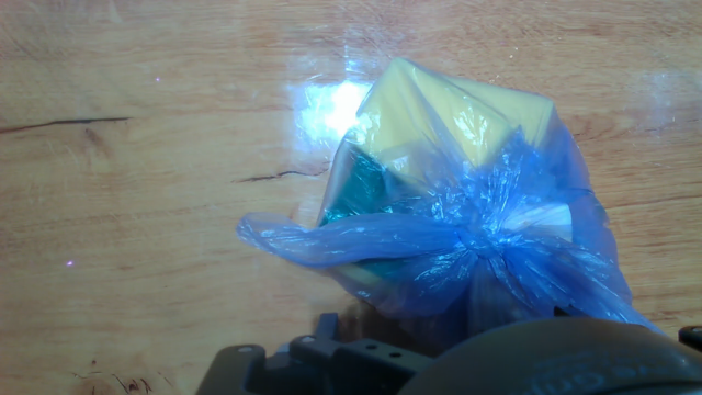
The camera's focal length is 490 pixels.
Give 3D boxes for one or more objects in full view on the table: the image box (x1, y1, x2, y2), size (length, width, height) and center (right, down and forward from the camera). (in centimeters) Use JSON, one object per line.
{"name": "blue plastic bag", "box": [237, 60, 658, 349], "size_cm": [20.6, 18.1, 17.2], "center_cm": [8.2, 1.5, 34.1]}

